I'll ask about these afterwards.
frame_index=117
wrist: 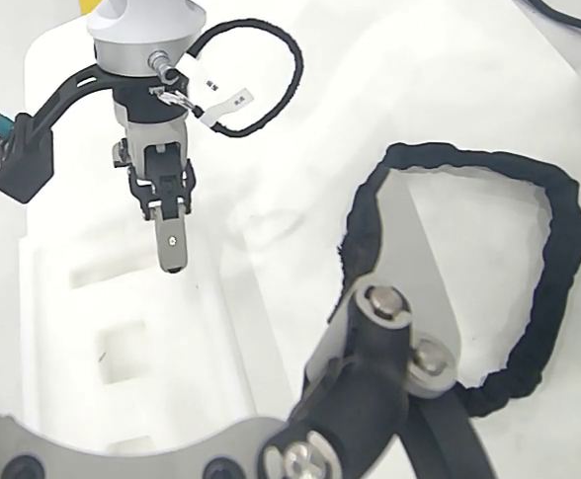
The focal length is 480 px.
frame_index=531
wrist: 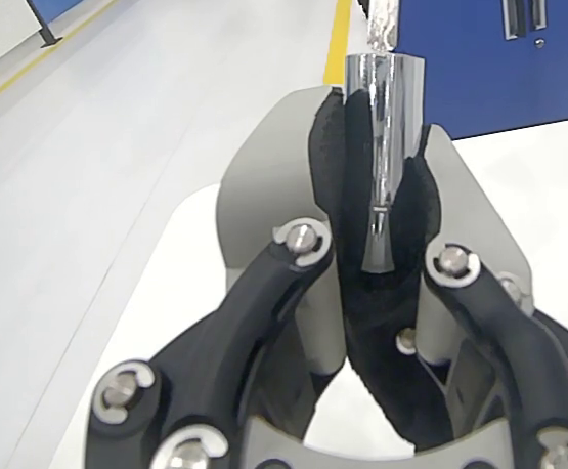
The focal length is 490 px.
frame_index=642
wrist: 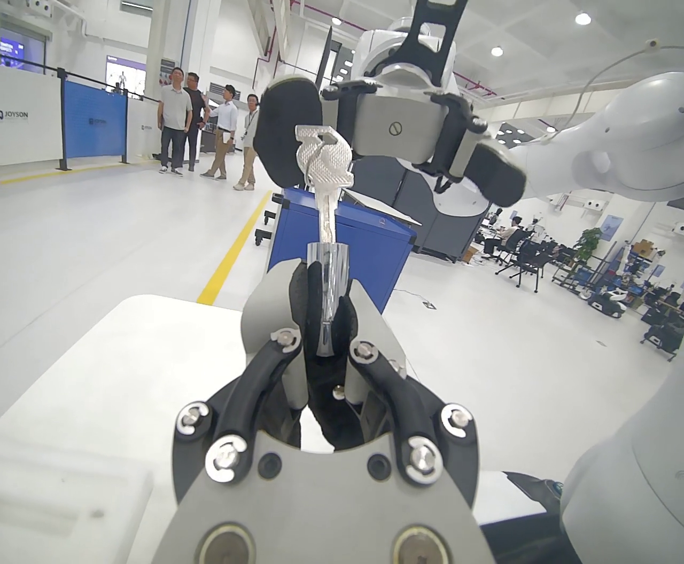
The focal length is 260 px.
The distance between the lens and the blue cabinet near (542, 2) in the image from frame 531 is 89.1 cm.
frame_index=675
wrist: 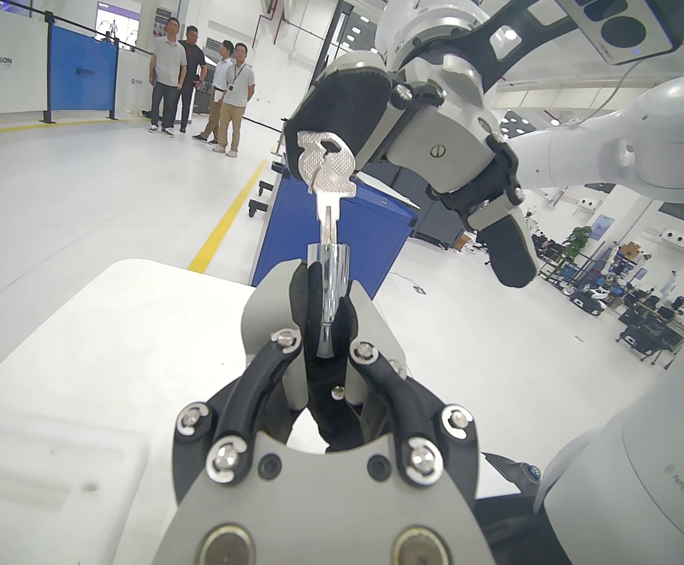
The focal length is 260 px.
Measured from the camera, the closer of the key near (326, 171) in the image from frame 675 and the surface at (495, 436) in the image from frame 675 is the key near (326, 171) in the image from frame 675.
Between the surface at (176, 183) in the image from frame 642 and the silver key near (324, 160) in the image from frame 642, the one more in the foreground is the silver key near (324, 160) in the image from frame 642.
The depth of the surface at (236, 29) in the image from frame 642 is 516.1 cm.
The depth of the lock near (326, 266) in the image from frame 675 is 11.2 cm.
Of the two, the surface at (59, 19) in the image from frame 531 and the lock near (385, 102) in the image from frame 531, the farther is the surface at (59, 19) in the image from frame 531.
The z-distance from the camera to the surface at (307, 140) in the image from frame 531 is 10.0 cm.
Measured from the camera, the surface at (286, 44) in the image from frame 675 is 532.8 cm away.
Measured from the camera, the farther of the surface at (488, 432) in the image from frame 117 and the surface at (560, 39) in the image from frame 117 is the surface at (560, 39) in the image from frame 117.
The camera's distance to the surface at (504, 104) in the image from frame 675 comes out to 562.9 cm.
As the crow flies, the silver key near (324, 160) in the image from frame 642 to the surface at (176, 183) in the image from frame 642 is 463.8 cm.
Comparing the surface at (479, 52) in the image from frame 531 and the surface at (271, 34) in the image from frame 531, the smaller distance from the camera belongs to the surface at (479, 52) in the image from frame 531.
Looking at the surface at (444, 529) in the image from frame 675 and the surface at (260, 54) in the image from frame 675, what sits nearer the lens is the surface at (444, 529) in the image from frame 675.
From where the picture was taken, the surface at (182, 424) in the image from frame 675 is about 6.5 cm away.
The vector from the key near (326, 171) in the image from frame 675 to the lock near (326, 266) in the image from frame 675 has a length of 4.7 cm.
